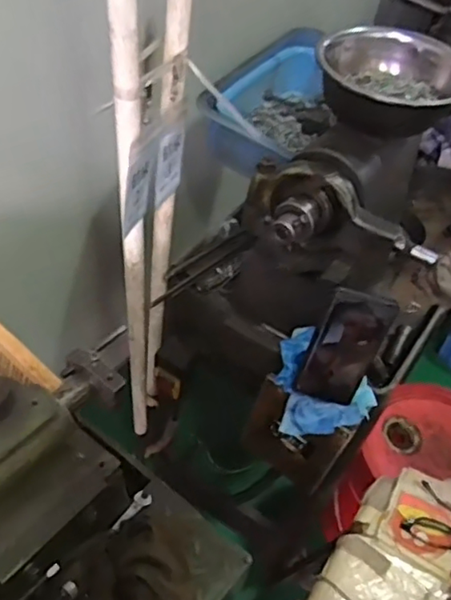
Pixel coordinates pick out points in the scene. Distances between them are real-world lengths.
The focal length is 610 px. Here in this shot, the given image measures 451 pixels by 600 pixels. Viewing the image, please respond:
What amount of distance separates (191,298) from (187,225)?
0.73 meters

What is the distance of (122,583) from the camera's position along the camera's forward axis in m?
0.55

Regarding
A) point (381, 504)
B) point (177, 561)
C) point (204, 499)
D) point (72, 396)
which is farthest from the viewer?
point (204, 499)

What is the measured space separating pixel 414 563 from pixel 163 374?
0.46 m

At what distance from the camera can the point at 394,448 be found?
118.5 cm

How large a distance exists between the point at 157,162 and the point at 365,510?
0.47 metres

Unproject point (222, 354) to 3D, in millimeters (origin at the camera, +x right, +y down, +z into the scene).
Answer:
(-6, 85, 932)

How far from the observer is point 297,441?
83.5 centimetres

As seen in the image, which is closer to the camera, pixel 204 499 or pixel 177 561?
pixel 177 561

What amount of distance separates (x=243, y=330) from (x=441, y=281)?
305mm

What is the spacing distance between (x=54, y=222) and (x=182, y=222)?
488mm

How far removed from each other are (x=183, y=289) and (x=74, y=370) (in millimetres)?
398

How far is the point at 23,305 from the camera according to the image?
1148 millimetres

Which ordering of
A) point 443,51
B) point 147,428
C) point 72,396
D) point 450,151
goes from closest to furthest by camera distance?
1. point 72,396
2. point 443,51
3. point 450,151
4. point 147,428

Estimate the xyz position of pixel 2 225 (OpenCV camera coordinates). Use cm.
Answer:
(-39.1, -13.0, 105.7)

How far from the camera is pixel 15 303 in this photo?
1131 mm

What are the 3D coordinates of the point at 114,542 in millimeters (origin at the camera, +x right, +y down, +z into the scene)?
(-113, 246, 590)

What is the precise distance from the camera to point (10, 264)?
1.10 metres

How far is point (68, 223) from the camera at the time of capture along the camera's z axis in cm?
119.0

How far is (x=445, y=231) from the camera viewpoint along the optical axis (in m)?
1.10

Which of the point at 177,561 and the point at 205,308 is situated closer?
the point at 177,561

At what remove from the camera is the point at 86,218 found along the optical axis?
1222 millimetres

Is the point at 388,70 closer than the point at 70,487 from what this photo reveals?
No
